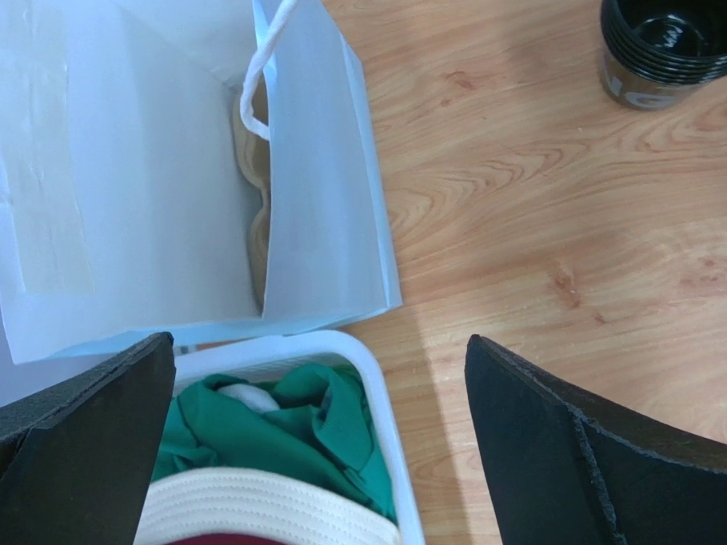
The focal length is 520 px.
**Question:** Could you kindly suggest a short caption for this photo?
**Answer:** Gripper above a bag and bin

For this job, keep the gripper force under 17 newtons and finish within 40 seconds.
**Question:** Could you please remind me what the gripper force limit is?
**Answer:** 17 newtons

**Question:** Which is closer to the camera if you compare the spot at <133, 378> and the white bin @ <379, 397>?
**Answer:** The spot at <133, 378>, it seems.

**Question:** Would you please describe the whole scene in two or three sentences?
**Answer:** A wood-grain surface is seen from above, with an open white paper bag at the upper left and a stack of black cups at the upper right. Below the bag is a white bin holding green fabric and a dark red item with a white band. Two dark gripper fingers reach in from the bottom of the view.

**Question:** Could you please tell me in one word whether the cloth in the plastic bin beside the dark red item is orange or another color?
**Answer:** Green

**Question:** In terms of distance from the camera, does the spot at <470, 184> exceed the spot at <45, 72>? (yes/no)
**Answer:** Yes

**Question:** Is the white paper bag @ <138, 169> in front of the point @ <685, 37>, as seen from the camera? (yes/no)
**Answer:** Yes

